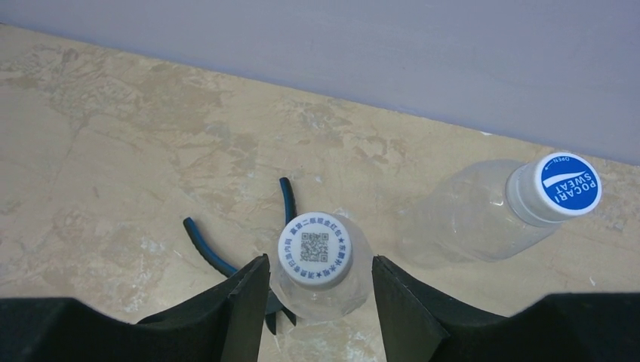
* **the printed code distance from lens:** 126 millimetres
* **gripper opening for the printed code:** 10 millimetres
